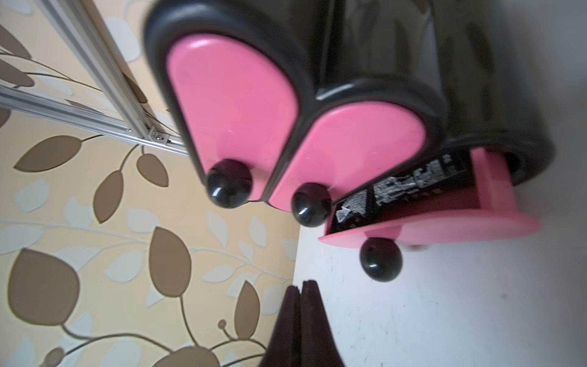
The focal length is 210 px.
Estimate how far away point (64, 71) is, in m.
0.363
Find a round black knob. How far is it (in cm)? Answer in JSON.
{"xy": [229, 180], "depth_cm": 12.2}
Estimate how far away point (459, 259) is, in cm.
13.5
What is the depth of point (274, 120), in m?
0.088
